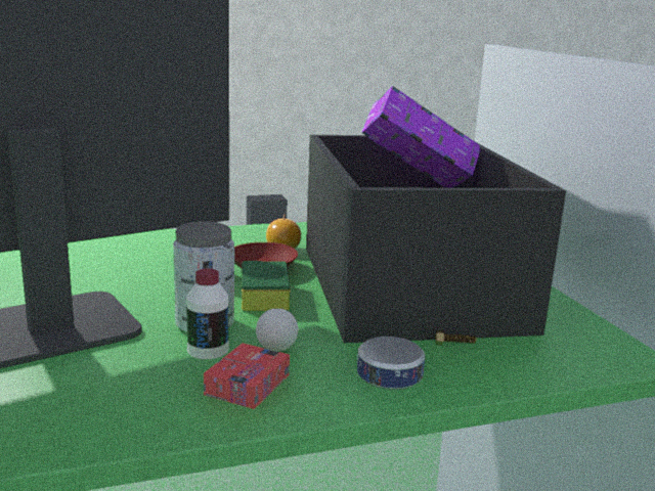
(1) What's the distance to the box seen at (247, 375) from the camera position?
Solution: Maybe 837 mm.
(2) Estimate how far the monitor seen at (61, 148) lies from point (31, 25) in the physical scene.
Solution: Estimated: 155 mm.
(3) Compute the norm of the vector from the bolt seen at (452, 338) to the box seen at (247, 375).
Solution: 313 mm or so.
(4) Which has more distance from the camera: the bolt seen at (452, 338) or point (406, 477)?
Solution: Point (406, 477) sits farther back.
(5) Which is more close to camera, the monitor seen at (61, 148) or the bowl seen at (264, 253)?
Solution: The monitor is in front.
